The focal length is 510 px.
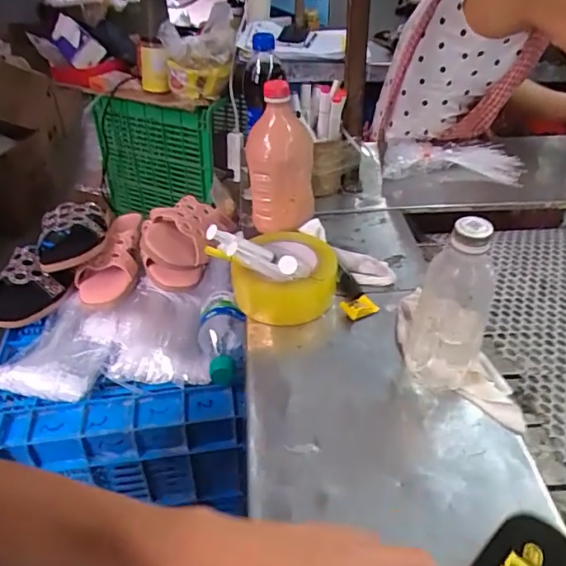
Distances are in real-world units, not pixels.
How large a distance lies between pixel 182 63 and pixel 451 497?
1.223m

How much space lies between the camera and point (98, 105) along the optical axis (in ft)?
4.898

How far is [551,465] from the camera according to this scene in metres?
0.470

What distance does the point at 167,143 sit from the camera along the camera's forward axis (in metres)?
1.462

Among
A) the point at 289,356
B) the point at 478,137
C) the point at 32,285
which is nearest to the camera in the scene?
the point at 289,356

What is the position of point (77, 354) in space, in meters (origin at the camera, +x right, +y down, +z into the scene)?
(-0.259, 0.090, 0.651)

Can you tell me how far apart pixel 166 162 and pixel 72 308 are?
88.7cm

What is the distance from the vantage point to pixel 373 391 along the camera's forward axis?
0.501 meters

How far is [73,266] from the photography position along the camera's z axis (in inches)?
28.84

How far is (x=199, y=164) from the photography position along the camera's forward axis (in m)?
1.458

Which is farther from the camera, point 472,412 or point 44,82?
point 44,82

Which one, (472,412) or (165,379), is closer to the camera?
(472,412)

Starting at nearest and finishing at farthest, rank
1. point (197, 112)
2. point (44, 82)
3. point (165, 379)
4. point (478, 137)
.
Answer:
1. point (165, 379)
2. point (478, 137)
3. point (197, 112)
4. point (44, 82)

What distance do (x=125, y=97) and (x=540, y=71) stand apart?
110.4cm

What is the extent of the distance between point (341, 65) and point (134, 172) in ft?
2.361

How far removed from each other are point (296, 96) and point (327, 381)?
0.428 meters

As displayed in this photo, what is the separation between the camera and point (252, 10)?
5.581ft

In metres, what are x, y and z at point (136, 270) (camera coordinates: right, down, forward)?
(-0.215, -0.019, 0.754)

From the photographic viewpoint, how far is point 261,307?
0.593 m

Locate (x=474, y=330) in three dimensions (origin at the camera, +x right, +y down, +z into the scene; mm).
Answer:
(176, 44, 472)

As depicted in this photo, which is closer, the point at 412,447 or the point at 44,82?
the point at 412,447

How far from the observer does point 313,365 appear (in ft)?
1.770

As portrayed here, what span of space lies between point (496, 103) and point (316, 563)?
2.759 ft
